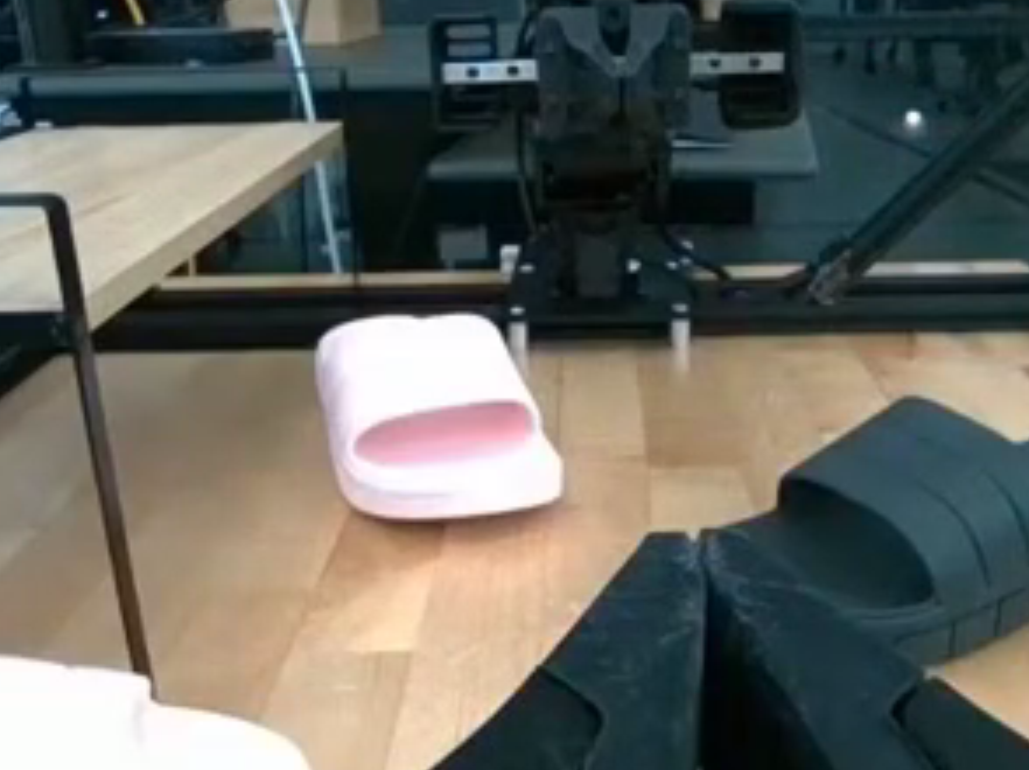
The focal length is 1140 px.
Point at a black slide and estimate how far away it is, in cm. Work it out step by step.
Location: (985, 519)
Opposite edges: (900, 399), (1014, 632)
Size in the image = sqrt((1014 - 900)**2 + (632 - 399)**2) = 259 px
True size ~ 10.0 cm
Distance from the camera = focal length * true size / size in the image = 1140 * 10.0 / 259 = 44.0 cm
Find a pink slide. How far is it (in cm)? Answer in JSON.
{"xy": [439, 414], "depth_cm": 53.0}
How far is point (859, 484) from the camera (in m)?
0.427
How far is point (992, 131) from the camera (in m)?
0.726
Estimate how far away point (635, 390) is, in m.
0.669
